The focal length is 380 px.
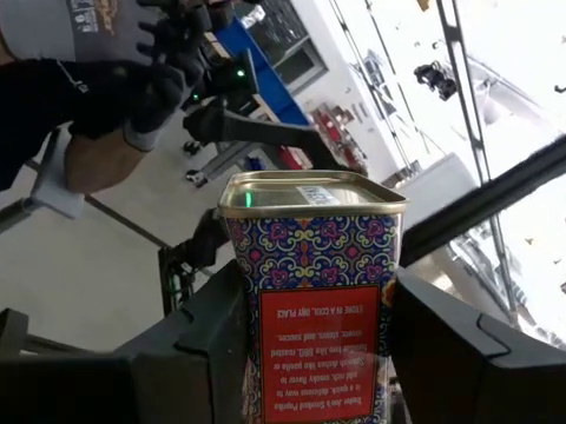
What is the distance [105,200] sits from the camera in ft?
7.382

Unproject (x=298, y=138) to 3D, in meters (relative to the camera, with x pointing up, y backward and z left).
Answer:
(0.124, -0.644, -0.027)

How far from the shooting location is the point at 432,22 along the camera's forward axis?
337.5 centimetres

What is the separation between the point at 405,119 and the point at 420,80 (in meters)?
0.433

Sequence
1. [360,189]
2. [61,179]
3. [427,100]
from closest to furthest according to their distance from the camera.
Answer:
1. [360,189]
2. [61,179]
3. [427,100]

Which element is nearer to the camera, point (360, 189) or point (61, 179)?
point (360, 189)

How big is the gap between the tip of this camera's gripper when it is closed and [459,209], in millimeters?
450

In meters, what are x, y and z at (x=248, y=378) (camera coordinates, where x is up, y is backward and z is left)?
(-0.040, -0.092, 0.008)

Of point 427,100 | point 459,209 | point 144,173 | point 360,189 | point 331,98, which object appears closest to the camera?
point 360,189

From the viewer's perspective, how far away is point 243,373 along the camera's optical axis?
0.088 m

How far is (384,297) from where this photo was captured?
3.58 inches

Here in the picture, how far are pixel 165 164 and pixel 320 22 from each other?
6.922ft

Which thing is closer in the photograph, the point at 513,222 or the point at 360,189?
the point at 360,189

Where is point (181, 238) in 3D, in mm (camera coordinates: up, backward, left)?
(-191, -2776, 737)

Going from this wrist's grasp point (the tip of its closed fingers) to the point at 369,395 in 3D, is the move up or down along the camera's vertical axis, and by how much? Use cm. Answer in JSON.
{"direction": "down", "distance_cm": 2.7}

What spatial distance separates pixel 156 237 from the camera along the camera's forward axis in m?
2.493

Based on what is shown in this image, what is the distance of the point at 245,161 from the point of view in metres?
3.840

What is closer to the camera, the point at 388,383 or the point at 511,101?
the point at 388,383

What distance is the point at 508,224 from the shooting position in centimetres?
385.4

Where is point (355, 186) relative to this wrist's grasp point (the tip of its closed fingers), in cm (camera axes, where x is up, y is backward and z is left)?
(2.6, -0.1, -1.0)

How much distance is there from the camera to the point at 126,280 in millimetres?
2015

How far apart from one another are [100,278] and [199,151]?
2169mm

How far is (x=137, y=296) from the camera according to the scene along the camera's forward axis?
2.014m

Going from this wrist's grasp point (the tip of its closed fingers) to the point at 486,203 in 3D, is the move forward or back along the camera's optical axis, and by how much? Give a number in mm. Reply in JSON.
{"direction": "forward", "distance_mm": 383}

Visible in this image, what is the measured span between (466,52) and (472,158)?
91.7cm

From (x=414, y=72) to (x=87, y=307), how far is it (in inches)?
136.47
